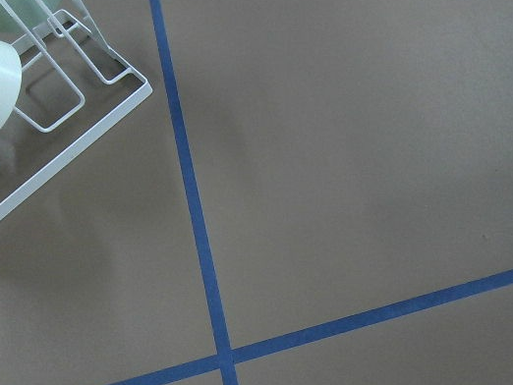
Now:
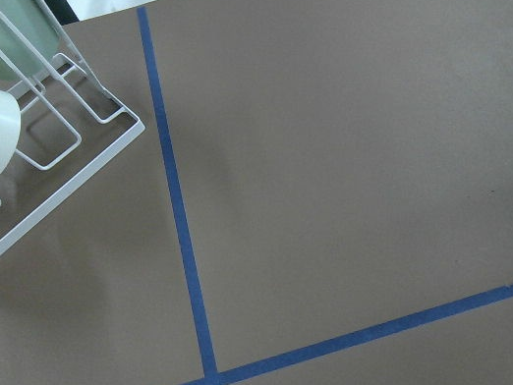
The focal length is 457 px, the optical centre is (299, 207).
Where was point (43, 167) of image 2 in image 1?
[44, 129]
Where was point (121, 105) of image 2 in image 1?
[127, 66]
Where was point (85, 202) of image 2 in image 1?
[88, 168]
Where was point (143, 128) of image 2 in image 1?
[151, 90]
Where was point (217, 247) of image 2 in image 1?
[231, 217]
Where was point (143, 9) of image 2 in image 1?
out of view
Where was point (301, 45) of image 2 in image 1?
[319, 7]
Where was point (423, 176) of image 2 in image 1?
[448, 147]
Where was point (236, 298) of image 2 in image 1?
[251, 271]
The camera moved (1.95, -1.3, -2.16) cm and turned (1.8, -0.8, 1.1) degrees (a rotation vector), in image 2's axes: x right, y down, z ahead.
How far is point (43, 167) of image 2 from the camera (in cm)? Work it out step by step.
In image 1: (44, 129)
Lens distortion: small
Corrected for the turn = (44, 129) rotated by (-1.8, 0.8, -1.1) degrees = (52, 149)
Shift in y = 149 − 167 = -18 px
Pixels from centre = 149 − 207 = -58 px
Depth = (focal length × move down − pixels from centre × move ahead) ÷ shift = (457 × (-1.3) − (-58) × (-2.16)) ÷ (-18) = (-594.1 − 125.28) ÷ (-18) = -719.38 ÷ (-18) = 40.0 cm
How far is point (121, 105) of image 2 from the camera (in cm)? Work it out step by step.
In image 1: (127, 66)
Lens distortion: small
Corrected for the turn = (127, 66) rotated by (-1.8, 0.8, -1.1) degrees = (133, 85)
Shift in y = 85 − 105 = -20 px
Pixels from centre = 85 − 207 = -122 px
Depth = (focal length × move down − pixels from centre × move ahead) ÷ shift = (457 × (-1.3) − (-122) × (-2.16)) ÷ (-20) = (-594.1 − 263.52) ÷ (-20) = -857.62 ÷ (-20) = 42.9 cm
